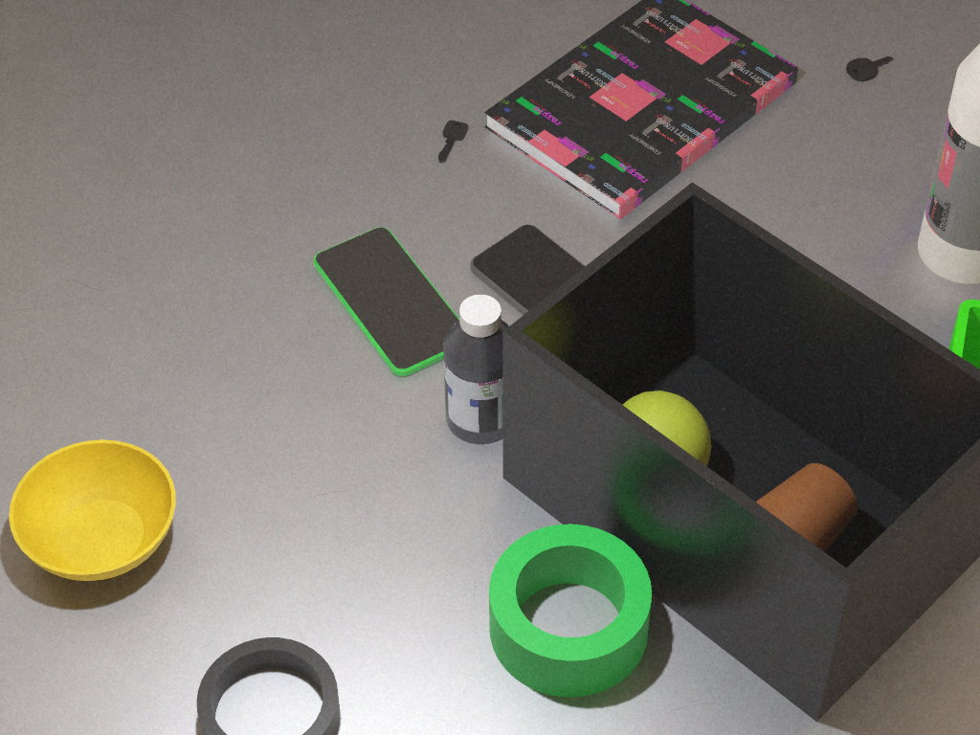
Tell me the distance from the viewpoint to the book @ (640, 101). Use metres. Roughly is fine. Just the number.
1.8
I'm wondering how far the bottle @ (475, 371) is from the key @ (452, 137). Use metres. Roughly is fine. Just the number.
0.3
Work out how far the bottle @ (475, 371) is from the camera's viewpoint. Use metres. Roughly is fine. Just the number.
1.5
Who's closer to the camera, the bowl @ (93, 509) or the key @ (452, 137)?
bowl
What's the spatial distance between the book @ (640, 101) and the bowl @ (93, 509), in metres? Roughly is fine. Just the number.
0.6
